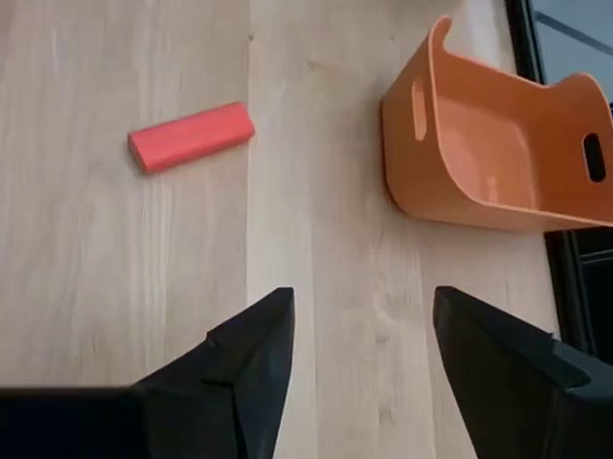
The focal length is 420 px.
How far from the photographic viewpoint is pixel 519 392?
6.6cm

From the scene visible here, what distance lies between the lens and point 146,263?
243mm

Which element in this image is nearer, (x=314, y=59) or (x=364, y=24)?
(x=314, y=59)

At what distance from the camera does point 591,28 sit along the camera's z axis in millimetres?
2280

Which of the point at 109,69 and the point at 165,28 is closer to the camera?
the point at 109,69

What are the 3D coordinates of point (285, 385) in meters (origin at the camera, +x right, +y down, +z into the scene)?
(-0.005, 0.036, 0.096)

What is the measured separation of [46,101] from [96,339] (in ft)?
0.455

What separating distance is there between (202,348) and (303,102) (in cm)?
27.1

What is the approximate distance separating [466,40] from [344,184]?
0.237 m

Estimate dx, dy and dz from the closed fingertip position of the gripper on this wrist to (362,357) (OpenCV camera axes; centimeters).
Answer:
(2.3, 7.0, 17.6)

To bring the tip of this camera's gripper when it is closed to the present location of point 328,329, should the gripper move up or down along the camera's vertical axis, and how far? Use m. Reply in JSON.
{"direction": "down", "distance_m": 0.049}

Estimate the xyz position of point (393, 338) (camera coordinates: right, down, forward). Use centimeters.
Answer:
(6.4, 8.0, 29.8)

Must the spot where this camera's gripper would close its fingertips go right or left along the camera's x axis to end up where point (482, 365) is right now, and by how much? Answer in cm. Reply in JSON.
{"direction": "right", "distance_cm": 1.8}

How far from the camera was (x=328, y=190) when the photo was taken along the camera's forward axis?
306 mm

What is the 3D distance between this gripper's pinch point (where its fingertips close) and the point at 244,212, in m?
0.178

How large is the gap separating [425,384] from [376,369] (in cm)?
4.5

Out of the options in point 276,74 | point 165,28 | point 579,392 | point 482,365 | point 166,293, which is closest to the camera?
point 579,392

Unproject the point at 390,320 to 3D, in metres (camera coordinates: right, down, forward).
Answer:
(0.062, 0.067, 0.300)

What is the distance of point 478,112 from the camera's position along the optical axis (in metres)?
0.385

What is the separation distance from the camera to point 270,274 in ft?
0.892

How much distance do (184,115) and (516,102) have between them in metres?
0.299

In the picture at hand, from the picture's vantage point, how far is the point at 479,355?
0.259ft

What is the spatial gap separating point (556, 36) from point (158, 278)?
2.550 metres

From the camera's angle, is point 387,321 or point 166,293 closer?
point 166,293

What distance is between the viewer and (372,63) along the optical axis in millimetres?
354

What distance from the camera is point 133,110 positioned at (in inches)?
10.29

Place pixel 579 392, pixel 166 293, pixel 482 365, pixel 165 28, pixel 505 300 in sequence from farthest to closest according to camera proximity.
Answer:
1. pixel 505 300
2. pixel 165 28
3. pixel 166 293
4. pixel 482 365
5. pixel 579 392
